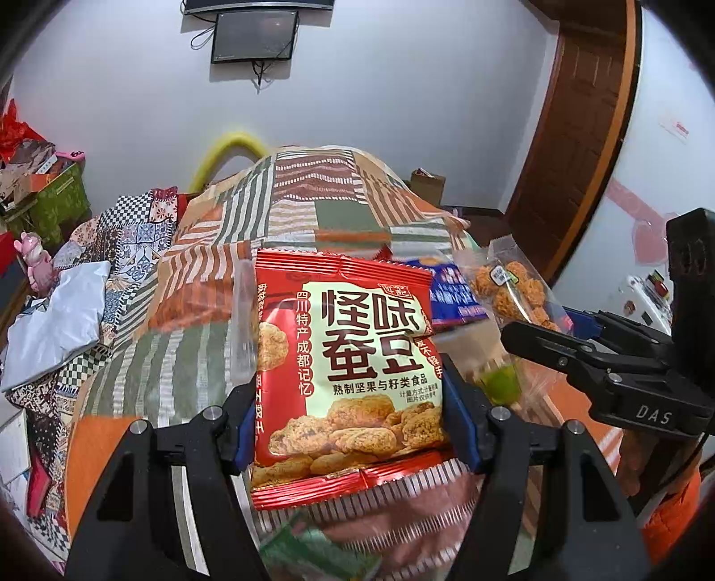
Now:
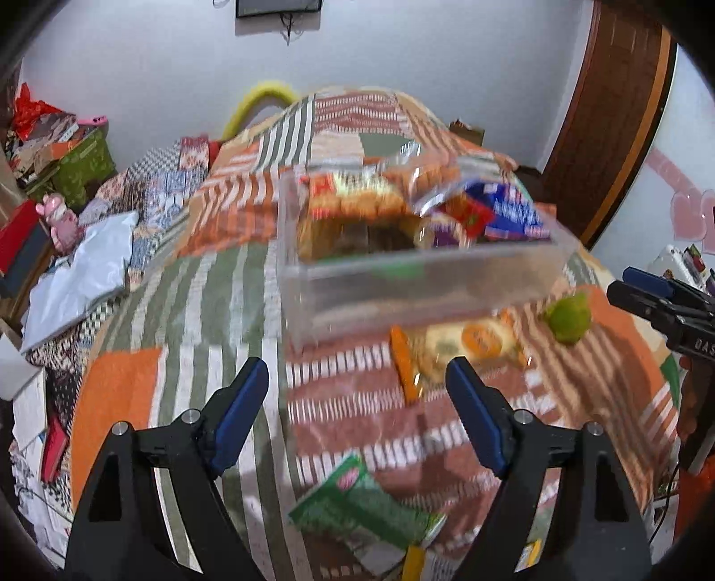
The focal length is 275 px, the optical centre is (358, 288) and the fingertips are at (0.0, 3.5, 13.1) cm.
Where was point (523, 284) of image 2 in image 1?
[462, 357]
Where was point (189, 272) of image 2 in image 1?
[160, 348]
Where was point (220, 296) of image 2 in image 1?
[188, 373]
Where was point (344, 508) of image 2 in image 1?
[296, 550]
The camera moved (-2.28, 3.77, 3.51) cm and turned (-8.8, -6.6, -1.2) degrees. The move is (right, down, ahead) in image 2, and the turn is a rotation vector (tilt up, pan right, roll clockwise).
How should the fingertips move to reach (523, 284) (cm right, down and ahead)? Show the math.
Match in image 1: (462, 357)
Lens distortion: too large to triangulate
Estimated depth ≈ 20.8 cm
Right of the camera ≈ 14.2 cm
Down from the camera ≈ -0.3 cm
From the fingertips = (right, down, depth) − fingertips = (14.2, -0.3, 20.8) − (0.0, 3.5, 13.1) = (14.2, -3.8, 7.7) cm
Between the fingers? no
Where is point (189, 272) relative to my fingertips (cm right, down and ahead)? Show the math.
Match in image 1: (160, 348)
Lens distortion: too large to triangulate
Estimated depth ≈ 22.8 cm
Right of the camera ≈ -16.2 cm
Down from the camera ≈ -1.5 cm
From the fingertips = (right, down, depth) − fingertips = (-16.2, -1.5, 22.8) − (0.0, 3.5, 13.1) = (-16.2, -5.0, 9.7) cm
Between the fingers? no
